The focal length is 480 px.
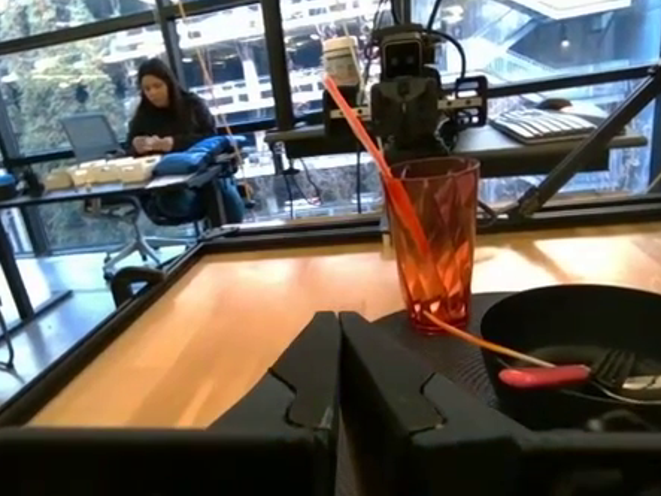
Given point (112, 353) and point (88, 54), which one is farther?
point (88, 54)

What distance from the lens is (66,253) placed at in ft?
12.131

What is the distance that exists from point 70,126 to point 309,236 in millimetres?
3091

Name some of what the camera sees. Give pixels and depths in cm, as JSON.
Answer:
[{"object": "seated person", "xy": [164, 109], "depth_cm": 260.7}]

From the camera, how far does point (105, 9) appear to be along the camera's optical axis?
326.1cm

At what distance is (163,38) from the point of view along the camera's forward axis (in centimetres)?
328.7

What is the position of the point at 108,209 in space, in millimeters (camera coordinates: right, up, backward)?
(-1578, 269, -3300)

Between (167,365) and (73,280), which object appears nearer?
(167,365)

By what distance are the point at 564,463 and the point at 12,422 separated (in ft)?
1.641

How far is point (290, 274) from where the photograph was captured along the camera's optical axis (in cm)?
68.8

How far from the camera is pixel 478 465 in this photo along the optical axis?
0.140ft

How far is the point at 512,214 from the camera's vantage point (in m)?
0.733

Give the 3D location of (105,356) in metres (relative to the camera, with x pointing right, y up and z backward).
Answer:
(-0.253, -0.121, -0.520)

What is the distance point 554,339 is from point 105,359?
0.448 meters

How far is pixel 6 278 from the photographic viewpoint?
263.3 centimetres

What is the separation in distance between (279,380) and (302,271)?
2.054ft

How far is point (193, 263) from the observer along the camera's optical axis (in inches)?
30.44

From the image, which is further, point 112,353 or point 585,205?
point 585,205
